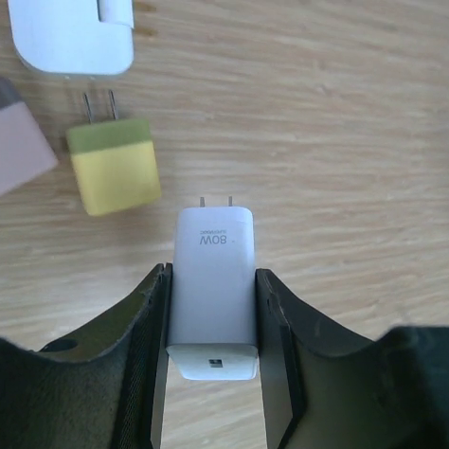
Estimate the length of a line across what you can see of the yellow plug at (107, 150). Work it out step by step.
Actual span: about 4.0 cm
Opposite edges: (71, 159), (151, 141)
Span in the image = sqrt((151 - 71)^2 + (159 - 141)^2) = 82 px
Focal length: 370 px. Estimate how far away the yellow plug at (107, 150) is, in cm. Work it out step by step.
Distance = focal length * actual span / span in the image = 370 * 4.0 / 82 = 18.0 cm
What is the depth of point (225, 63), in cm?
22.9
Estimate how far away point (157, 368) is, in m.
0.10
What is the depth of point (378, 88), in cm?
28.3
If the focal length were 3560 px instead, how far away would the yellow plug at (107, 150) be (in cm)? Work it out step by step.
Distance = focal length * actual span / span in the image = 3560 * 4.0 / 82 = 173.7 cm
